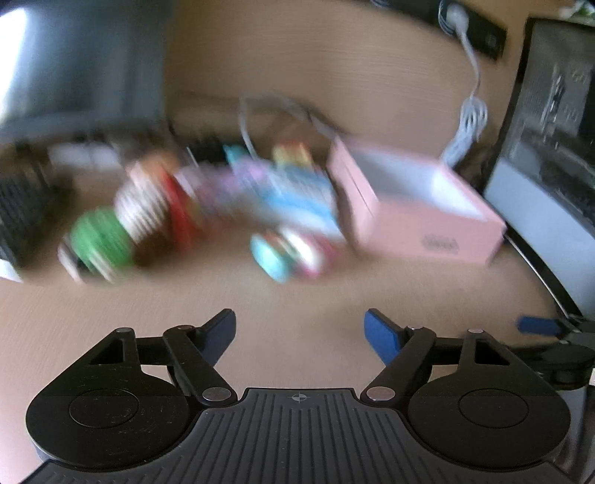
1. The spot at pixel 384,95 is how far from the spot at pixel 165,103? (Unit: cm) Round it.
37cm
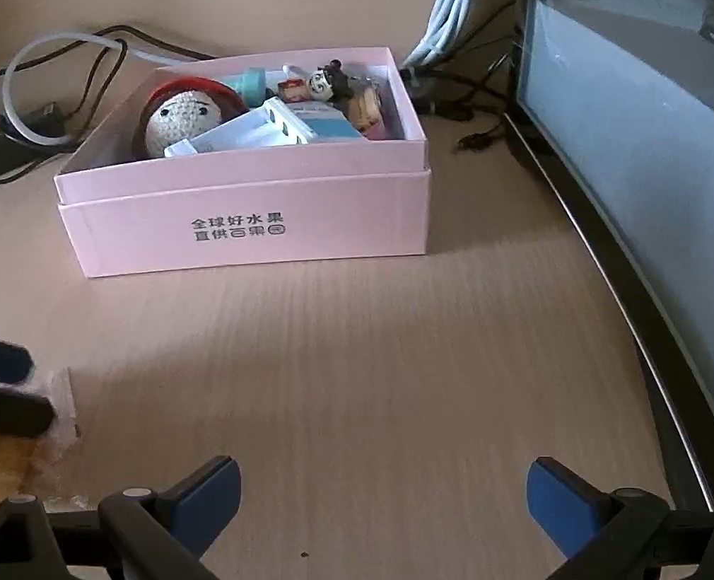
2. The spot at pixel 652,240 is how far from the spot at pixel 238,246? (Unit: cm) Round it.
21cm
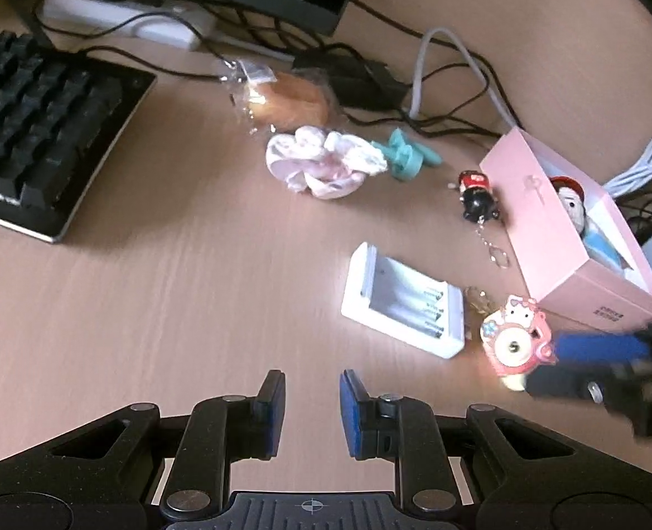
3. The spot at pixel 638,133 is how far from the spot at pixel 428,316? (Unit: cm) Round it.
49cm
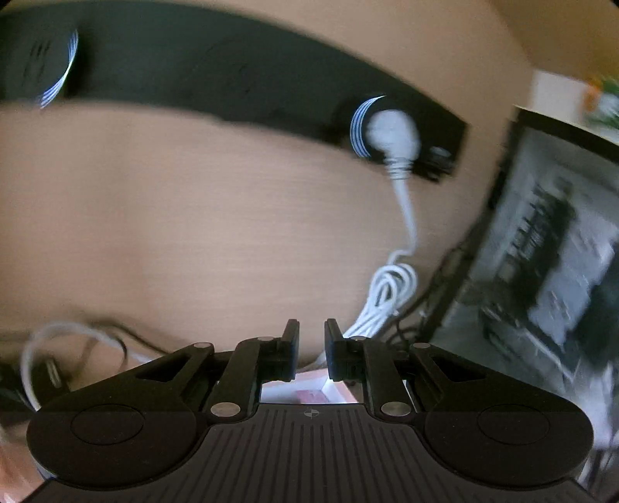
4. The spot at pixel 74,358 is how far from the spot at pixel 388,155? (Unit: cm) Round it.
38cm
